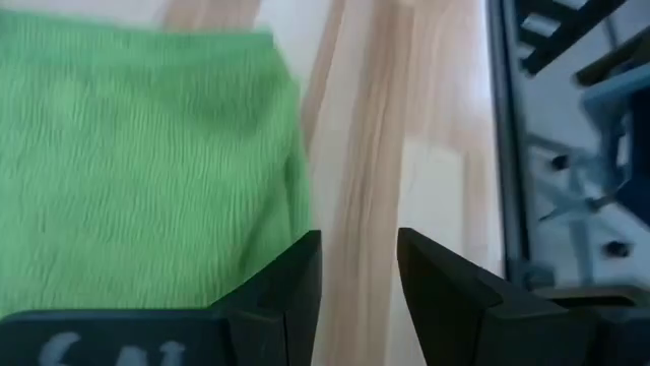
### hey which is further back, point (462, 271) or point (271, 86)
point (271, 86)

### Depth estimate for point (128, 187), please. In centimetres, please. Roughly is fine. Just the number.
11

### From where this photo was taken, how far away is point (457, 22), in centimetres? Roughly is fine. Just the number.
21

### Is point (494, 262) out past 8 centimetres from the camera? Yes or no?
Yes.

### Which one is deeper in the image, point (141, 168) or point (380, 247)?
point (380, 247)

